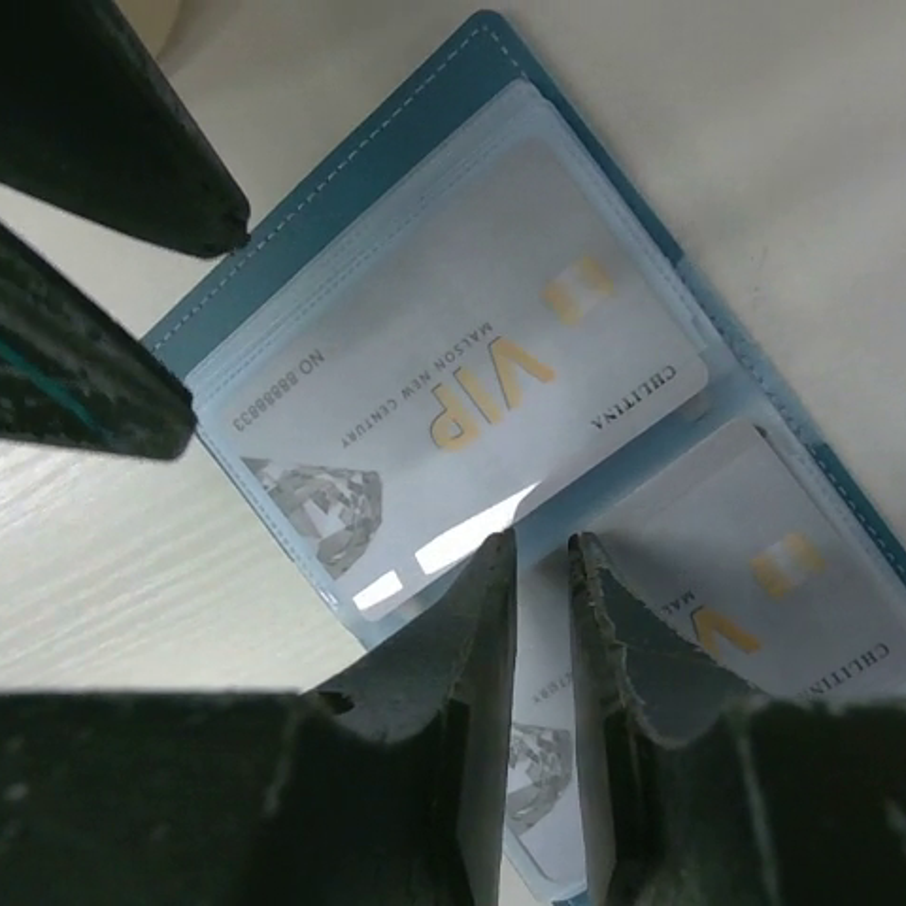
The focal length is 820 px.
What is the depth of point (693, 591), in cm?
14.8
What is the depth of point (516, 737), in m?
0.161
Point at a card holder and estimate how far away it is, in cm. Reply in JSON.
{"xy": [467, 359], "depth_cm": 15.4}
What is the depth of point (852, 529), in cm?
14.2
